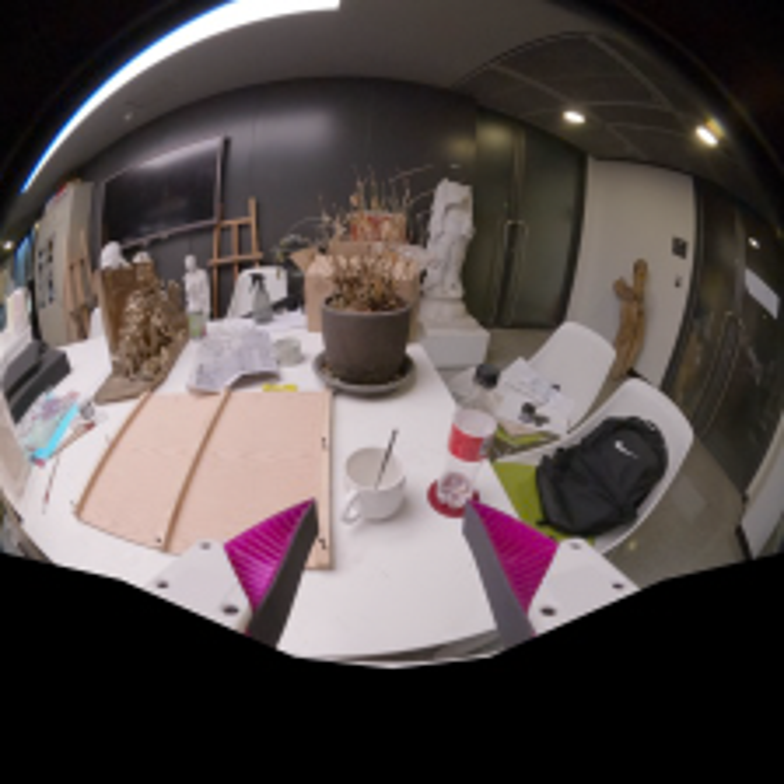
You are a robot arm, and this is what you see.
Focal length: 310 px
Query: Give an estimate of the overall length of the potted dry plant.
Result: 30.6 cm
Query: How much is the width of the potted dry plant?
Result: 19.3 cm
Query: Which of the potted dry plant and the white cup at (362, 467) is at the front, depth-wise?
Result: the white cup
